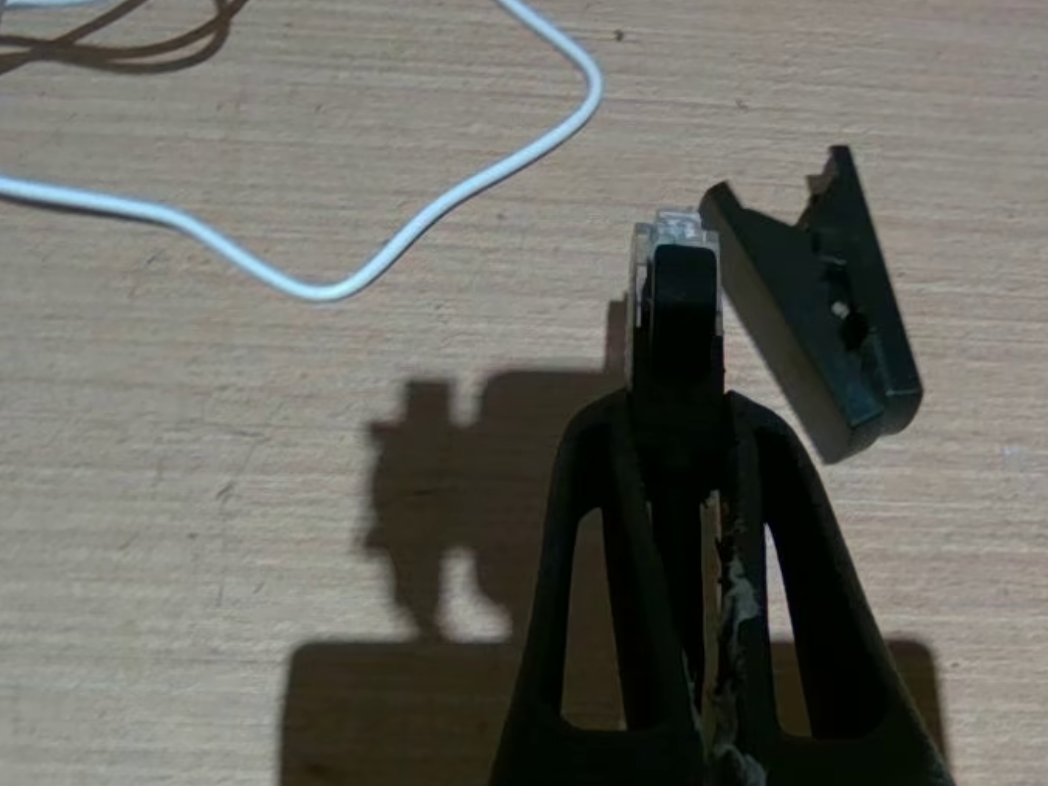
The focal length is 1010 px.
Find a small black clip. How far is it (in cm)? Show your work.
Pixel: (810, 291)
Opposite edges: (748, 330), (890, 286)
Size in pixels = √((890 - 748)² + (330 - 286)²) = 149 px
Actual size ≈ 2.7 cm
Distance = focal length · actual size / size in pixels = 1010 · 2.7 / 149 = 18.3 cm
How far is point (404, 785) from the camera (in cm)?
16.6
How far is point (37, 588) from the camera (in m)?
0.176
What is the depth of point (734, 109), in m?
0.216
